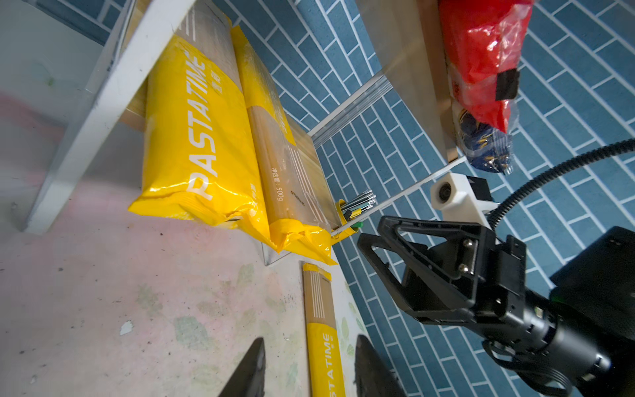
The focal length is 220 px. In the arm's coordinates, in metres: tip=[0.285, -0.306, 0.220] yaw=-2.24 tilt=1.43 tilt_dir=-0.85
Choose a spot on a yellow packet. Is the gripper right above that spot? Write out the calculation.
Yellow packet: at (192, 138)
Spot straight below the gripper: below the image
Error right in the image ≈ -0.080 m
Error up in the image ≈ 0.090 m
Image right, in the arm's axes = (cos(yaw), sin(yaw)) = (cos(-2.24), sin(-2.24)) = (-0.620, -0.784)
Image up, in the arm's axes = (-sin(yaw), cos(yaw)) = (0.784, -0.620)
Move = error right × image right + error up × image up = -0.080 × (-0.620, -0.784) + 0.090 × (0.784, -0.620) = (0.120, 0.007) m
New position = tip + move = (0.285, -0.306) + (0.120, 0.007) = (0.405, -0.299) m
Length of the move = √(0.120² + 0.007²) = 0.120 m
Lined up (within 0.02 m)? 0.120 ≥ 0.02, so no
